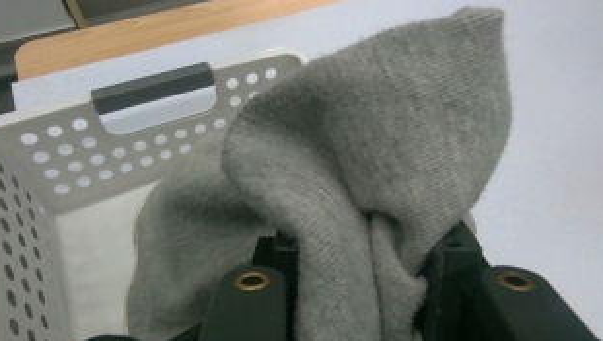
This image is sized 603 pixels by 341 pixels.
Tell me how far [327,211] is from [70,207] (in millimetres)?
293

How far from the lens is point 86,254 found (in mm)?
298

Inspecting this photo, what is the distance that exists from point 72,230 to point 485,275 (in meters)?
0.309

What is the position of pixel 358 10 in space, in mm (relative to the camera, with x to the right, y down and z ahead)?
(68, -188, 502)

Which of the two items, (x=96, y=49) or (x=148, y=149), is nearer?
(x=148, y=149)

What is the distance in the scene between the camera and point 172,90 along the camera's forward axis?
0.295m

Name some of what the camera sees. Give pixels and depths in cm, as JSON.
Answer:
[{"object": "grey cloth", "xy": [370, 166], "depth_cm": 8.2}]

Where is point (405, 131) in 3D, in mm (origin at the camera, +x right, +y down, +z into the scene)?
(20, -7, 79)

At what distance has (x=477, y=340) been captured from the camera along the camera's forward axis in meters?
0.072

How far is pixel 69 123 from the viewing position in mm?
278

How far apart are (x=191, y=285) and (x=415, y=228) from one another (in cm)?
7.7

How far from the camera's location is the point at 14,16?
4.538ft

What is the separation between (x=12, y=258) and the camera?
0.735ft

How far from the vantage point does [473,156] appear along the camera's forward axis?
0.080 metres

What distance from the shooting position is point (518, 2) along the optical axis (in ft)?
1.709

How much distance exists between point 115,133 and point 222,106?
0.076m

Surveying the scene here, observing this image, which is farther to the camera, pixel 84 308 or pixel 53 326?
pixel 84 308
